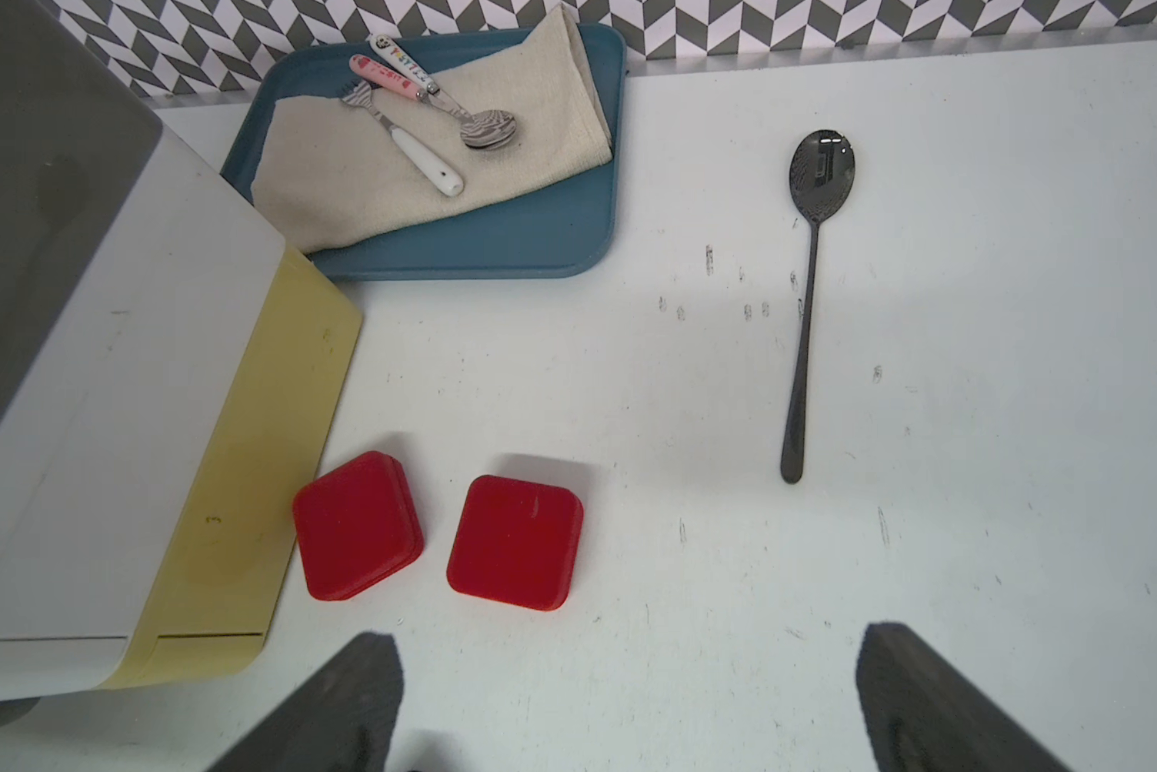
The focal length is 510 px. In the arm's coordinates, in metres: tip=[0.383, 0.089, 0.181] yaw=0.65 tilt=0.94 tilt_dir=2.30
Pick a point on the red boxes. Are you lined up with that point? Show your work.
Red boxes: at (513, 542)
Going straight down, the gripper lands at: (647, 640)
Error right in the image ≈ -0.065 m
Error up in the image ≈ 0.040 m
Image right, in the arm's axes = (cos(yaw), sin(yaw)) = (cos(0.65), sin(0.65)) = (0.796, 0.605)
Image up, in the arm's axes = (-sin(yaw), cos(yaw)) = (-0.605, 0.796)
Move = error right · image right + error up · image up = -0.065 · (0.796, 0.605) + 0.040 · (-0.605, 0.796) = (-0.076, -0.007) m
New position = tip + move = (0.383, 0.089) + (-0.076, -0.007) = (0.307, 0.082) m
Distance to move = √((-0.076)² + (-0.007)²) = 0.076 m
Lined up (within 0.02 m)? 0.076 ≥ 0.02, so no
